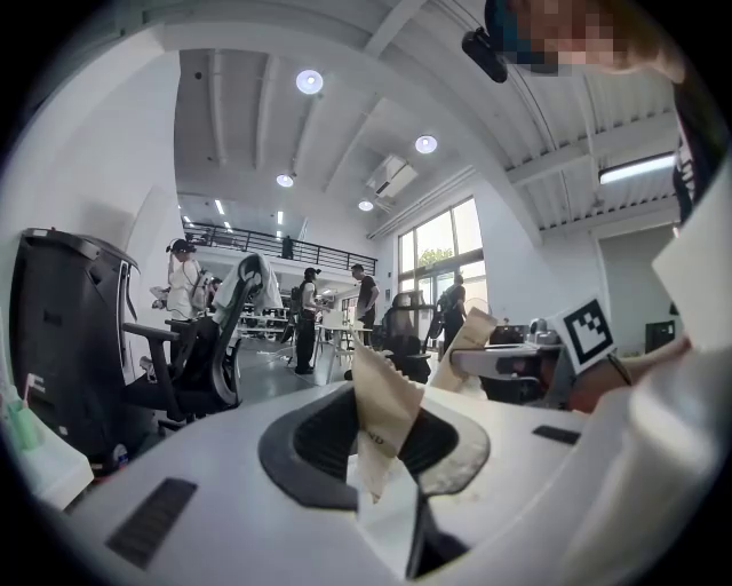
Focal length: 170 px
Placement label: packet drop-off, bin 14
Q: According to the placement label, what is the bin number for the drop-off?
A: The bin number given on the label is 14.
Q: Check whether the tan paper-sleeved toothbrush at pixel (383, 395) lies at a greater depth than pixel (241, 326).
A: nope
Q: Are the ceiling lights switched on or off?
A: The ceiling lights are switched on.
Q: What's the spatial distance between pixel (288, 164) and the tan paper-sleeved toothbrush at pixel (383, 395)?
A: roughly 22.9 feet
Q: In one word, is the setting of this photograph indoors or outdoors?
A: Indoors
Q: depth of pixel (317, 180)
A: roughly 17.6 feet
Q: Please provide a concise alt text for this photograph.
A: A gripper camera view shows a tan paper packet held in the foreground, with several people standing in the room beyond.
